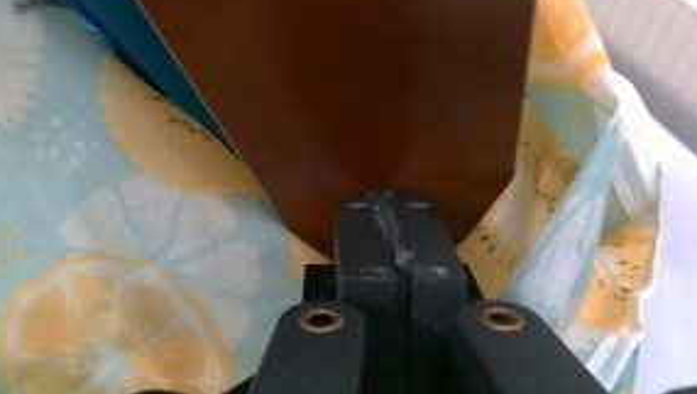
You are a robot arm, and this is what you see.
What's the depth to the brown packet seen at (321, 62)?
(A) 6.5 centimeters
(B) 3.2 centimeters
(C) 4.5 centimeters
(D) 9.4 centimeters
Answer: D
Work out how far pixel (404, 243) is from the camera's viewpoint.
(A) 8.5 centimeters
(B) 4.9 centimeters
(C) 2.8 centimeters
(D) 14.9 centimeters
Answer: A
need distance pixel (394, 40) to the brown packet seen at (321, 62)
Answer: 1.3 centimeters
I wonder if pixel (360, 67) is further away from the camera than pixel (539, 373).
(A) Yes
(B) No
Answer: A
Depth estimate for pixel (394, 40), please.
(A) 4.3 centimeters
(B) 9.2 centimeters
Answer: B
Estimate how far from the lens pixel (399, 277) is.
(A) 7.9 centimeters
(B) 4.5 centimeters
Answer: A
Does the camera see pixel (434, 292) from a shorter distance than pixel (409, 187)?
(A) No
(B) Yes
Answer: B
